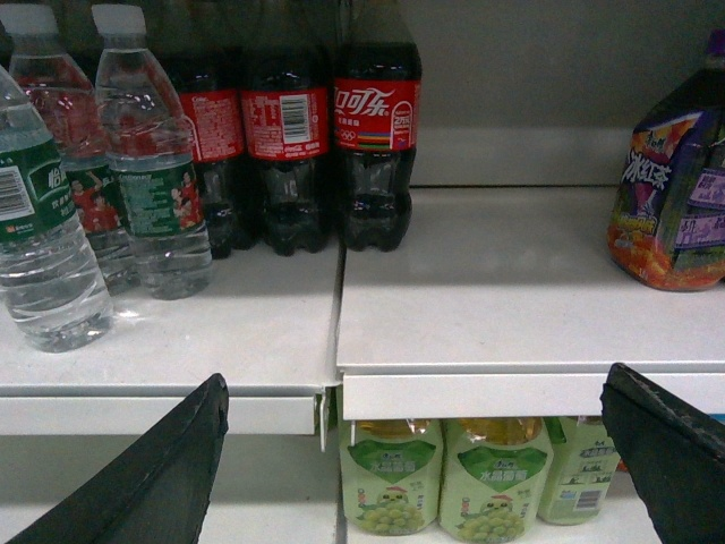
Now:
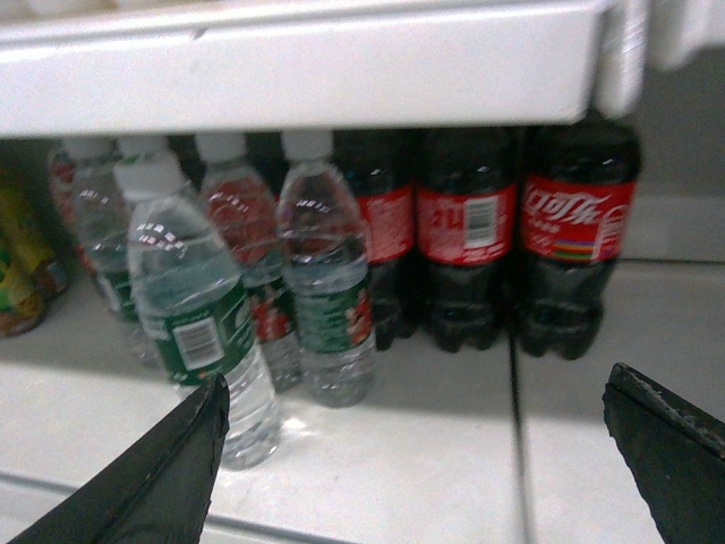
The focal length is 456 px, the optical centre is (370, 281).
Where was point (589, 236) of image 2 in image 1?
[384, 127]
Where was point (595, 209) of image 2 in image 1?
[384, 102]
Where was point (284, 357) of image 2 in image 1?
[116, 253]
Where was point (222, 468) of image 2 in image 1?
[45, 351]
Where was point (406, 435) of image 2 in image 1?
[237, 311]
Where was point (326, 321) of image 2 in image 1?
[151, 200]
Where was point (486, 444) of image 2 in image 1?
[310, 311]
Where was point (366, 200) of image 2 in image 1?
[190, 96]
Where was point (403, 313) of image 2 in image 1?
[239, 223]
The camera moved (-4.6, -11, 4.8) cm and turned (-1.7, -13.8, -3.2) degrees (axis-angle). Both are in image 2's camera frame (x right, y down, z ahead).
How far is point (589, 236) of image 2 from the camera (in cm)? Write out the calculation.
In image 1: (384, 127)
Lens distortion: small
Without the rotation = (384, 127) rotated by (1.7, 13.8, 3.2) degrees = (507, 109)
Shift in y = 109 − 236 = -127 px
Pixels from centre = 109 − 281 = -172 px
Depth = (focal length × move down − pixels from centre × move ahead) / shift = (456 × (-11) − (-172) × 4.8) / (-127) = (-5016 − (-825.6)) / (-127) = -4190.4 / (-127) = 33.0 cm
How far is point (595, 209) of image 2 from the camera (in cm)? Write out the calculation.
In image 1: (384, 102)
Lens distortion: small
Without the rotation = (384, 102) rotated by (1.7, 13.8, 3.2) degrees = (509, 83)
Shift in y = 83 − 209 = -126 px
Pixels from centre = 83 − 281 = -198 px
Depth = (focal length × move down − pixels from centre × move ahead) / shift = (456 × (-11) − (-198) × 4.8) / (-126) = (-5016 − (-950.4)) / (-126) = -4065.6 / (-126) = 32.3 cm
